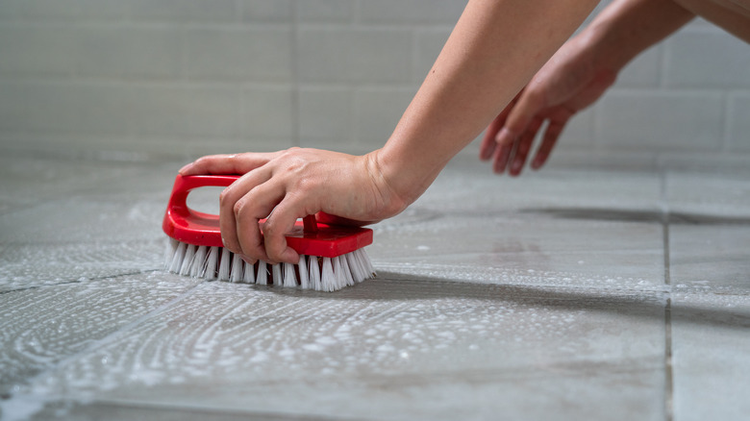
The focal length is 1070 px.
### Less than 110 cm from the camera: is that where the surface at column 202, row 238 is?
yes

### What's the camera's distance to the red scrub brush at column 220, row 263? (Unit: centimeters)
About 75.3 cm.

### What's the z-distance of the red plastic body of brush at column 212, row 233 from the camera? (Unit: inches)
Roughly 29.3 in from the viewpoint.

